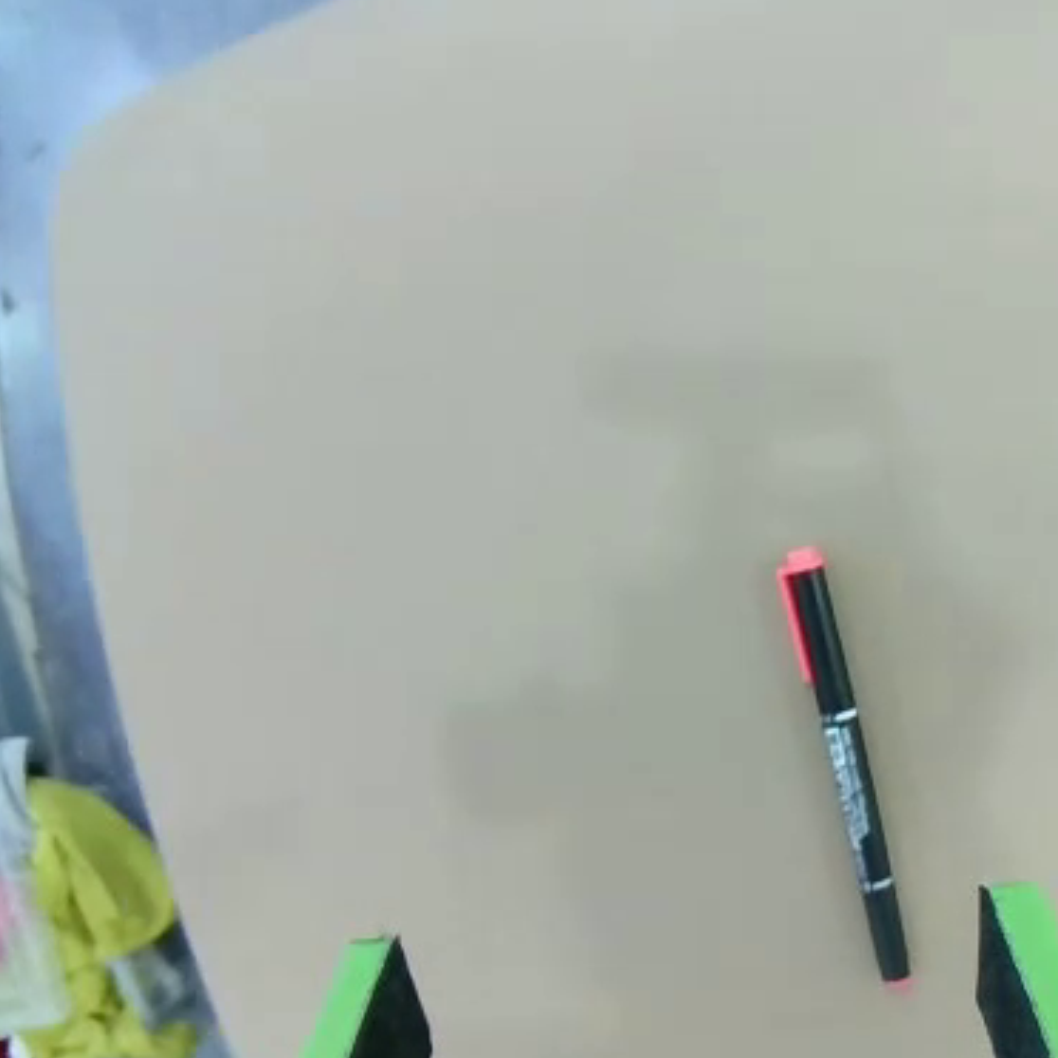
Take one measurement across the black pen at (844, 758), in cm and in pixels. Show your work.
True size ≈ 13.3 cm
Endpoints: (796, 552), (895, 978)
Size in pixels = √((895 - 796)² + (978 - 552)²) = 437 px
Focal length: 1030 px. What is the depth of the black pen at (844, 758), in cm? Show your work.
Distance from the camera = focal length × true size / size in pixels = 1030 × 13.3 / 437 = 31.3 cm
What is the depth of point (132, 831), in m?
1.357
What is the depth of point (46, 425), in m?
1.370
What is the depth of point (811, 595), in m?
0.291
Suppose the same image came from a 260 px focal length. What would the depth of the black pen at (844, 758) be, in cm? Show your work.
Distance from the camera = focal length × true size / size in pixels = 260 × 13.3 / 437 = 7.9 cm
